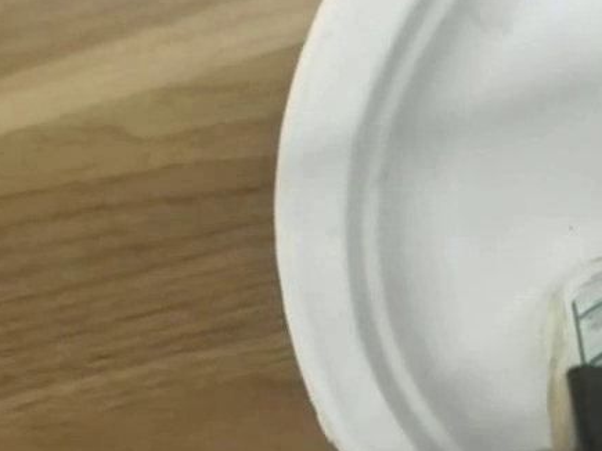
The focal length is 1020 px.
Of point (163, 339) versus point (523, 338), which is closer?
point (523, 338)

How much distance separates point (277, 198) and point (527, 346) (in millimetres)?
71

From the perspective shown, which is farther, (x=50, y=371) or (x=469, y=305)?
(x=50, y=371)

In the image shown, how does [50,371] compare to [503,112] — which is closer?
[503,112]

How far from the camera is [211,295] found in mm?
262

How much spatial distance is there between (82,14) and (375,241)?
0.272 ft

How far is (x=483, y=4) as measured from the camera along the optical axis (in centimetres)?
20.8

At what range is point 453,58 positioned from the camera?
0.216 m

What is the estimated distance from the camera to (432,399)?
0.248m

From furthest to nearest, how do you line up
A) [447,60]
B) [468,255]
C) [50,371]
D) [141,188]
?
[50,371]
[141,188]
[468,255]
[447,60]

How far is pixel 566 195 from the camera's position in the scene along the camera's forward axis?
0.228 metres

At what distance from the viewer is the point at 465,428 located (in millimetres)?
250

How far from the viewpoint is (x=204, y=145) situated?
0.818 feet

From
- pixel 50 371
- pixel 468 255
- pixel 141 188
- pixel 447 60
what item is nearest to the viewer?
pixel 447 60

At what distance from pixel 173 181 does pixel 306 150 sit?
0.046m

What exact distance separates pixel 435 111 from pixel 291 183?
0.114 ft

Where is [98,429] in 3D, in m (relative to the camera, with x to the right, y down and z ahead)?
(-0.053, 0.055, 0.283)

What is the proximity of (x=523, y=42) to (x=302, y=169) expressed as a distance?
5.5 cm

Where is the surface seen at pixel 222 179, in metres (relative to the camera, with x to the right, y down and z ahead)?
(-0.018, -0.011, 0.251)

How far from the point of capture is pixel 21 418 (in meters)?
0.287

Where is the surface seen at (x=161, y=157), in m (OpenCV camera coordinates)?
(-0.032, -0.016, 0.253)

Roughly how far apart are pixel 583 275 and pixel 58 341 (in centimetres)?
13.6

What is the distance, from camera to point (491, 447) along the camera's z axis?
25.0 cm
